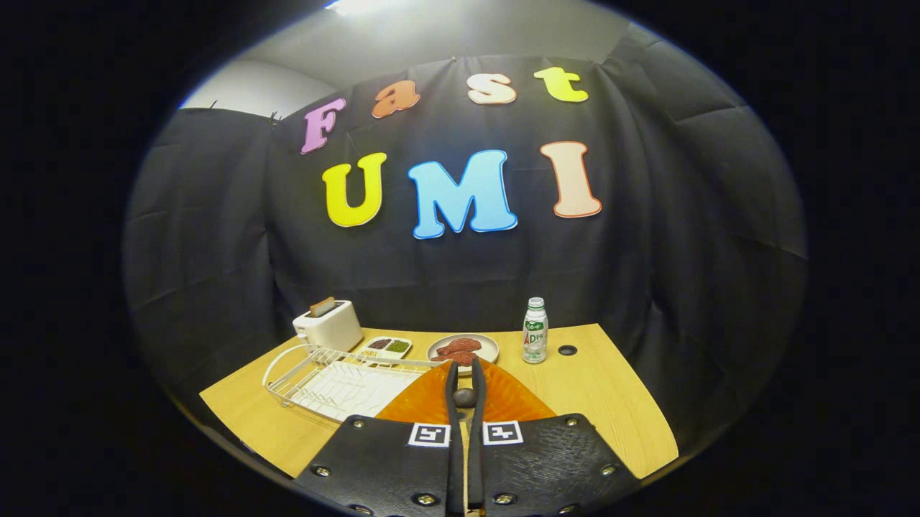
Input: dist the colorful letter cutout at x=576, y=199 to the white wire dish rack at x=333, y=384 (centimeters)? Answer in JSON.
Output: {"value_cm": 93.3}
